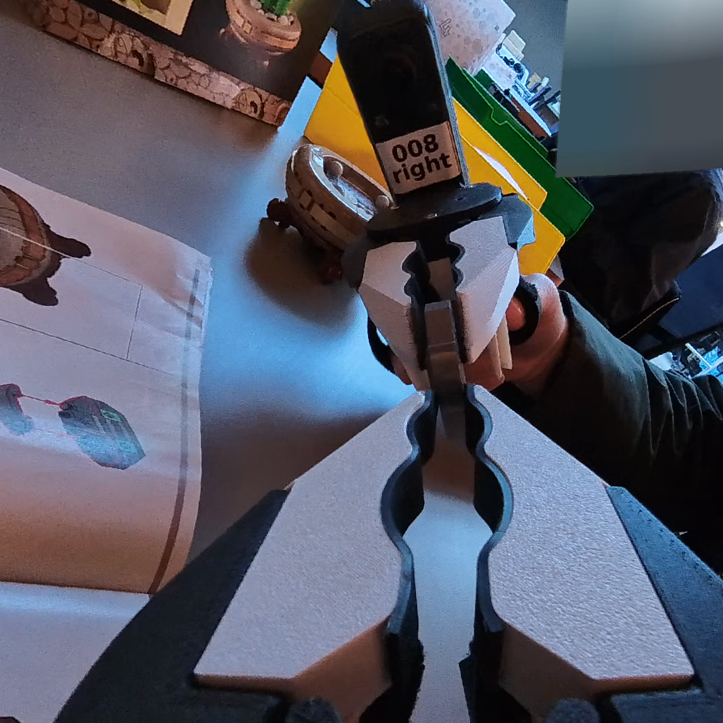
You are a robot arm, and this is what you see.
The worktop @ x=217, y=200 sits 37 centimetres from the camera.
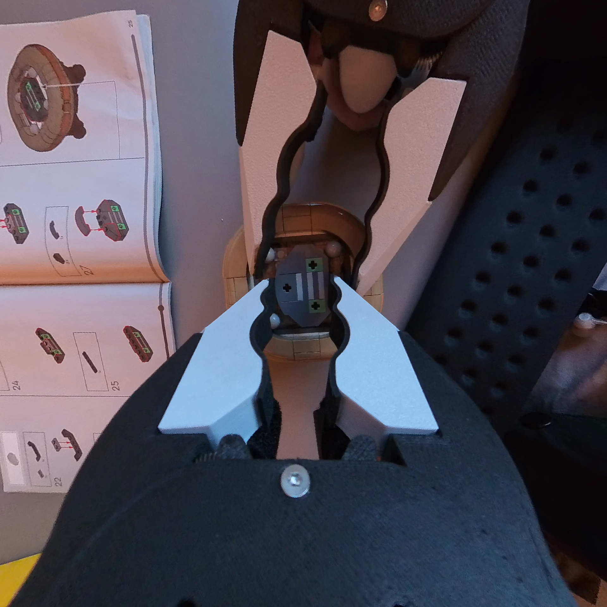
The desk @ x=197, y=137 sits 19 centimetres from the camera.
